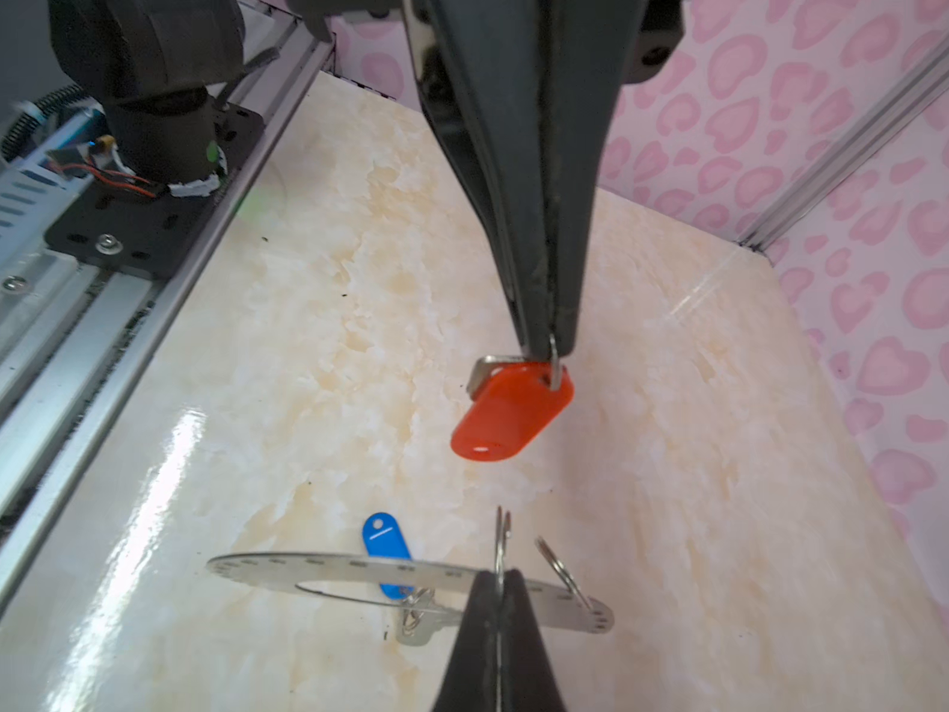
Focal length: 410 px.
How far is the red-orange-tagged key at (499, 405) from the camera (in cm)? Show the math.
Real span ~ 2.2 cm
Endpoints: (469, 396), (550, 422)
Apparent span = sqrt((550 - 469)**2 + (422 - 396)**2) = 85 px
Distance from the camera = focal length * real span / apparent span = 410 * 2.2 / 85 = 10.6 cm
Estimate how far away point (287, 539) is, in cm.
23.3
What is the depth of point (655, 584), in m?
0.303
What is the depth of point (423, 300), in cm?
35.7
